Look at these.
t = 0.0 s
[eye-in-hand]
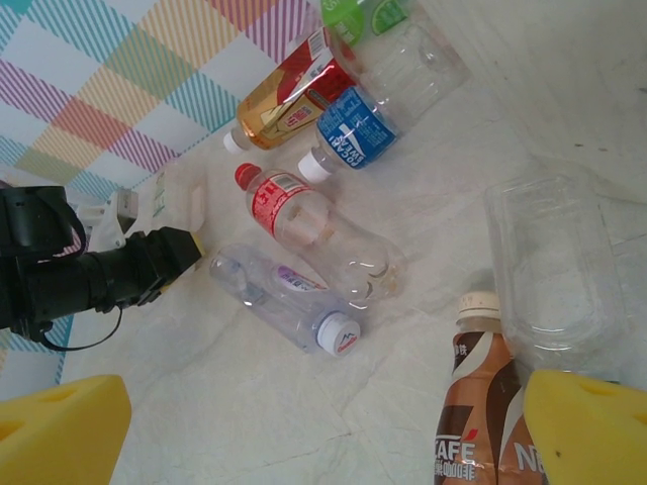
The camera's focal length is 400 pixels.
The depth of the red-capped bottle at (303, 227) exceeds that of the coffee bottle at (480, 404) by 12 centimetres.
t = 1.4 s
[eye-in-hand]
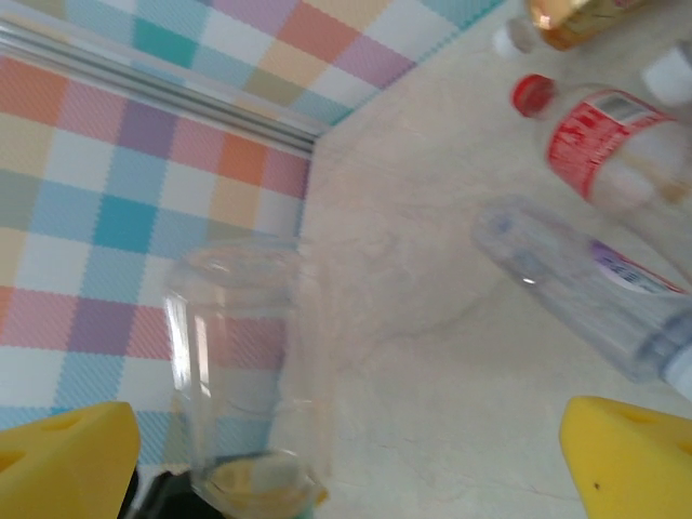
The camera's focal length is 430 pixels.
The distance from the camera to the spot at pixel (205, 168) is 79 centimetres.
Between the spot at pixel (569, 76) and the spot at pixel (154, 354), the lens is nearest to the spot at pixel (569, 76).
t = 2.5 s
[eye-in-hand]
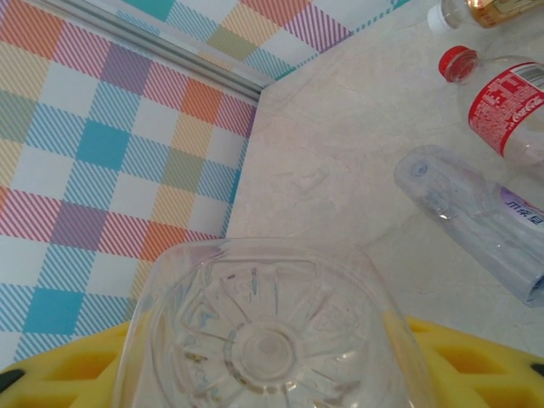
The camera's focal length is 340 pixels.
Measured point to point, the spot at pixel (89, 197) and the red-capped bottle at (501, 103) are 70 centimetres apart.
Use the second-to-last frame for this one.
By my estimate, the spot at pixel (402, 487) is 42 centimetres from the camera.
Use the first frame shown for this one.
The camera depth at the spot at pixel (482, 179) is 31 centimetres.
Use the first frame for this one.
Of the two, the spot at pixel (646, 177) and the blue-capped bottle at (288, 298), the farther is the blue-capped bottle at (288, 298).
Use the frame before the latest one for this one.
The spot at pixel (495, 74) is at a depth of 42 centimetres.
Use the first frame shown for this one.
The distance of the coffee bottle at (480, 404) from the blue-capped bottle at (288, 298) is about 17 centimetres.
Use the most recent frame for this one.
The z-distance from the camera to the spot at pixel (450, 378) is 6 centimetres.
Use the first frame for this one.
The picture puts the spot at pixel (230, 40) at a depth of 49 centimetres.
